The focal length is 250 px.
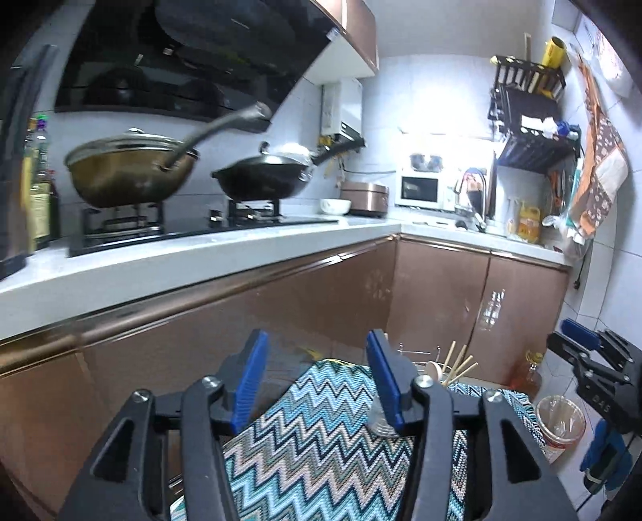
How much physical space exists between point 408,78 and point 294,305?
6.203ft

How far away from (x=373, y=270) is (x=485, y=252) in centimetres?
55.1

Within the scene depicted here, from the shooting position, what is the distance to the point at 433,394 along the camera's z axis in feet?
0.233

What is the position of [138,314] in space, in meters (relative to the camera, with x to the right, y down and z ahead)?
(-0.201, 0.050, 0.220)

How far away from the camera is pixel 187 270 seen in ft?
0.878

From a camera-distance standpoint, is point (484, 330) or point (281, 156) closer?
point (281, 156)

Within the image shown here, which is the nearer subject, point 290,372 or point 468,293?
point 290,372

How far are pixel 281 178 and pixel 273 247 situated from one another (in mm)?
353

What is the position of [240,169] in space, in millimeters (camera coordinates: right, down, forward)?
(-216, -282, 629)

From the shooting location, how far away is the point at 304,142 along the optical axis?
4.253ft

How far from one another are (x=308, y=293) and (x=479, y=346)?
0.995m

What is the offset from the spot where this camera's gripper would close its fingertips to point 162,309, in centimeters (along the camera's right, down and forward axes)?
(-18.3, 1.2, 11.6)

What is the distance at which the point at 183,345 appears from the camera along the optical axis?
278mm

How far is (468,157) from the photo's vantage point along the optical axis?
4.279ft

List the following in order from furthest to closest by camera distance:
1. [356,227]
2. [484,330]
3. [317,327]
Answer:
[484,330] > [356,227] > [317,327]

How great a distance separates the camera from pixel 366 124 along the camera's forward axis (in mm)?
1599

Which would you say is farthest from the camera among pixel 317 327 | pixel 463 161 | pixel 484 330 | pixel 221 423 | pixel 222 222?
pixel 463 161

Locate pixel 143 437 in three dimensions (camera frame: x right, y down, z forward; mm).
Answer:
(-53, 51, 47)

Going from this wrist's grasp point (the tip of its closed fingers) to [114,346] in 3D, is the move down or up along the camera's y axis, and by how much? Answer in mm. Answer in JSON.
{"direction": "down", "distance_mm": 49}

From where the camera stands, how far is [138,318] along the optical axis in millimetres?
220

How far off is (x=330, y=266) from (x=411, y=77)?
1753 mm

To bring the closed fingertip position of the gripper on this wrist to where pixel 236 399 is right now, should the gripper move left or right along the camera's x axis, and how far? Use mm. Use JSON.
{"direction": "left", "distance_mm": 28}

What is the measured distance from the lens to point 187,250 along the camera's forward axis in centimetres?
26.4

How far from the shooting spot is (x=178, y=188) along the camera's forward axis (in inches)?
18.43

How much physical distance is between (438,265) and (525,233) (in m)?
0.749

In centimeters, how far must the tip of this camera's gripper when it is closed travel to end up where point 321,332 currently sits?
49.5

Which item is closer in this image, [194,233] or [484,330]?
[194,233]
